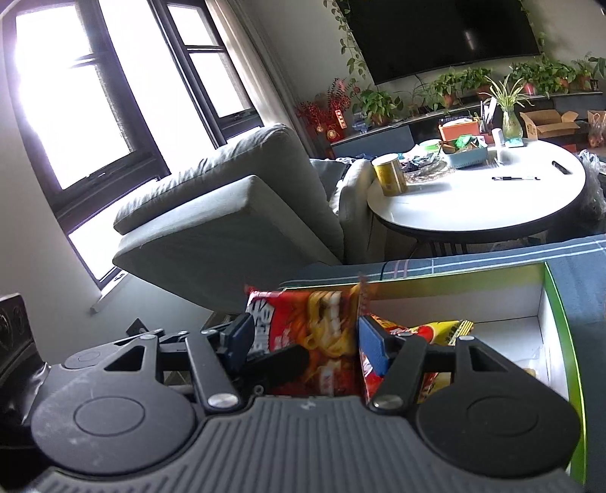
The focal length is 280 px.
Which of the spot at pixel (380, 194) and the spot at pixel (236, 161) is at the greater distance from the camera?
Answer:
spot at pixel (380, 194)
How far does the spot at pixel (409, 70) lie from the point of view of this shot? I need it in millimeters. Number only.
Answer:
1796
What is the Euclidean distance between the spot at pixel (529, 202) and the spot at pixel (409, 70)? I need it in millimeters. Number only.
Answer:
1888
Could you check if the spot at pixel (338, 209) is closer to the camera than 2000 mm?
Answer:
Yes.
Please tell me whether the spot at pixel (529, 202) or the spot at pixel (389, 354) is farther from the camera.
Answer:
spot at pixel (529, 202)
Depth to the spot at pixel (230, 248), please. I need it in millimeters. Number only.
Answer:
531
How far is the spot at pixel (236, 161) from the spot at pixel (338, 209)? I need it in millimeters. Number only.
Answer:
334
